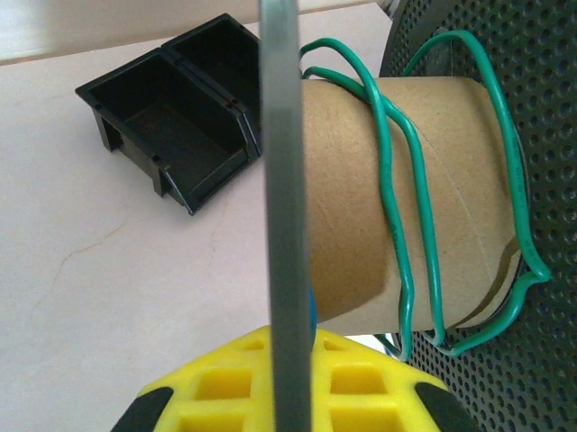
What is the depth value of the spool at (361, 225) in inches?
approximately 3.8 in
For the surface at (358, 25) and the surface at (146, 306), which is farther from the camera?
the surface at (358, 25)
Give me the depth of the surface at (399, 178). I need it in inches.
approximately 3.9 in
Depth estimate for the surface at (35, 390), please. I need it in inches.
approximately 12.7 in
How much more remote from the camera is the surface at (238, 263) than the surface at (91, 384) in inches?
approximately 3.5 in
